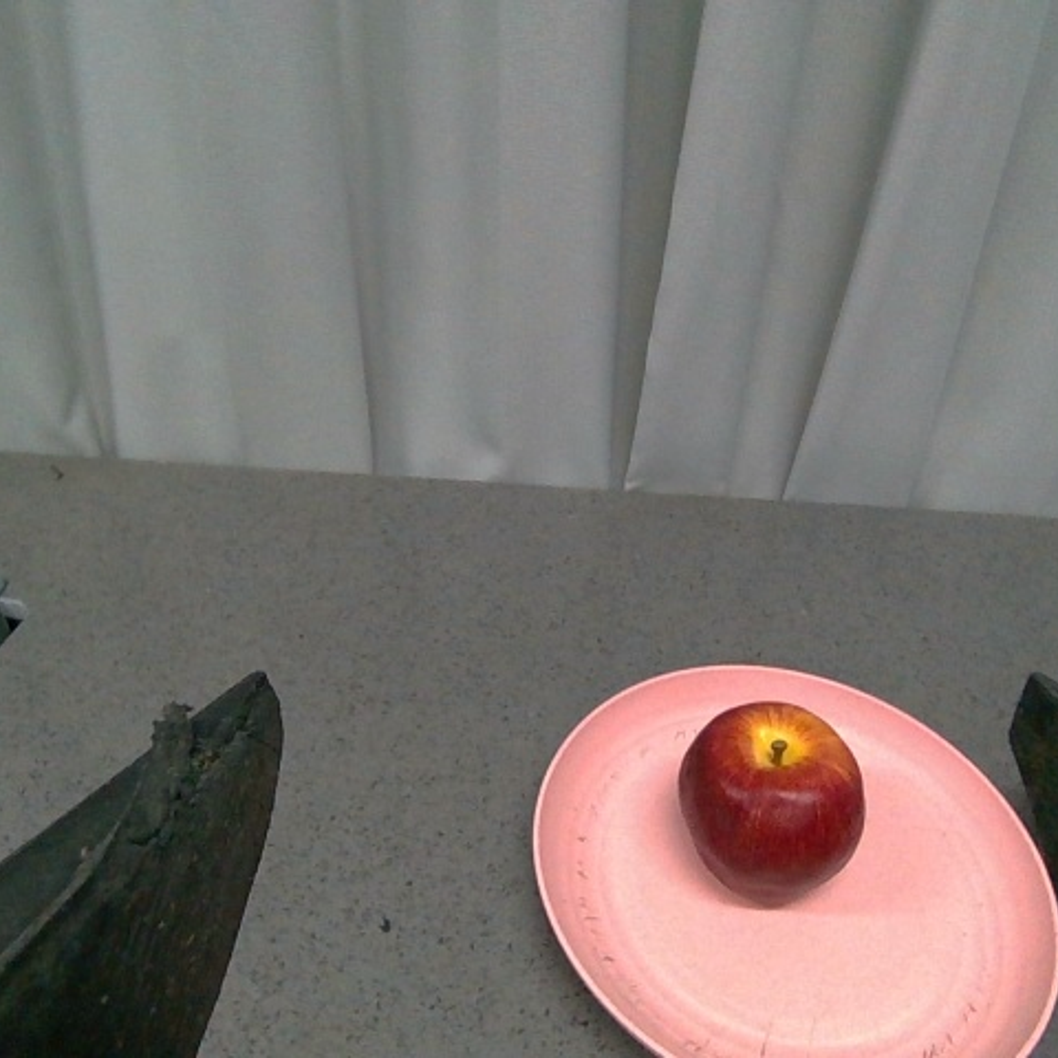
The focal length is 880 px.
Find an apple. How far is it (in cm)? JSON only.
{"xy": [770, 781], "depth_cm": 35.8}
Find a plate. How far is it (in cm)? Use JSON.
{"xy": [922, 953], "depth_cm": 37.3}
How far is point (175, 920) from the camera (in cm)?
7.7
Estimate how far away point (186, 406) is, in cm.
67.8
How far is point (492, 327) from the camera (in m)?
0.63
